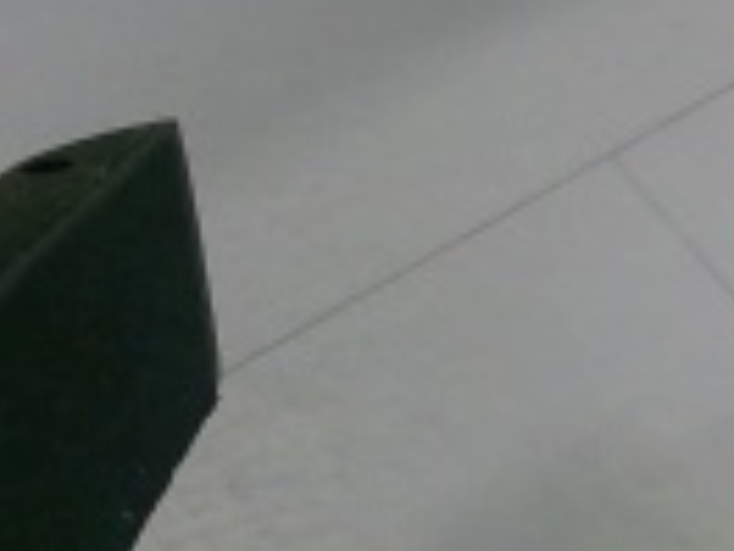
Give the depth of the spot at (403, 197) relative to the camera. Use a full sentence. The estimated depth of the spot at (403, 197) from the camera is 16.6 centimetres.
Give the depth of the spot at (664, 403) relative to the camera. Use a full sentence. The estimated depth of the spot at (664, 403) from the camera is 14.6 centimetres.
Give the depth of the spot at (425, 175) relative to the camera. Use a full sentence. The estimated depth of the spot at (425, 175) from the camera is 16.7 centimetres.
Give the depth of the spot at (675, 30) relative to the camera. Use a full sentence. The estimated depth of the spot at (675, 30) from the camera is 17.6 centimetres.
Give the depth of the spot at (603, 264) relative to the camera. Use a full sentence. The estimated depth of the spot at (603, 264) from the camera is 15.7 centimetres.
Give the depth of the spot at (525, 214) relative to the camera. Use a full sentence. The estimated depth of the spot at (525, 214) from the camera is 16.2 centimetres.
